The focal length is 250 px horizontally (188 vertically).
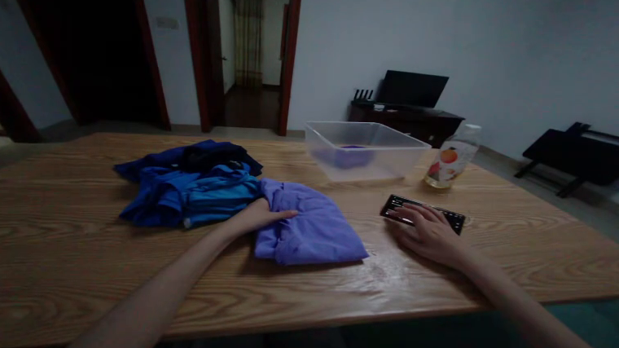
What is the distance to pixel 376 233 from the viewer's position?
0.506 meters

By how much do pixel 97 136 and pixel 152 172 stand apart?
0.591 metres

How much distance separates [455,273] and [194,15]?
294.8 centimetres

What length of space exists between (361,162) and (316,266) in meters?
0.516

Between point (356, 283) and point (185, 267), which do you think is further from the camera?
point (356, 283)

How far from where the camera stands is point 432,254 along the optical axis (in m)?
0.434

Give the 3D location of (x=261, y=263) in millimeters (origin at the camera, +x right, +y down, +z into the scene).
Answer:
(-78, 192, 404)

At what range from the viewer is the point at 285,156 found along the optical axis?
820 millimetres

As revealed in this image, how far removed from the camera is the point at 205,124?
9.274 ft

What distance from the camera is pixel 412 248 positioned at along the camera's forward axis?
0.451 meters

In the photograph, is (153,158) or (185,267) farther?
(153,158)

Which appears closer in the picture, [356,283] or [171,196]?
[356,283]

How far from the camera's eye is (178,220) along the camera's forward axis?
45.1 centimetres

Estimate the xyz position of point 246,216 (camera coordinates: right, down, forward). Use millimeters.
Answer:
(-110, 97, 434)

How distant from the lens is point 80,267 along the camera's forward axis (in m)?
0.371

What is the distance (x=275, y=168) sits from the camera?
2.390 feet

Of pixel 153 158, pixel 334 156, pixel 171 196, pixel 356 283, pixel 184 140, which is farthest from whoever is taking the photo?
pixel 184 140

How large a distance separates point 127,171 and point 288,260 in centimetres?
51.9

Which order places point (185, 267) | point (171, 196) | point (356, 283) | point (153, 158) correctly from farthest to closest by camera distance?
point (153, 158), point (171, 196), point (356, 283), point (185, 267)

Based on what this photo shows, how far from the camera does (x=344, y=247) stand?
0.426 meters

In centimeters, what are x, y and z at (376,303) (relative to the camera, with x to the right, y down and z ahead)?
(9.7, 24.9, 36.1)

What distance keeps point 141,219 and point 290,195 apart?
27.3cm

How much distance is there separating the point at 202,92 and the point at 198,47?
1.731ft
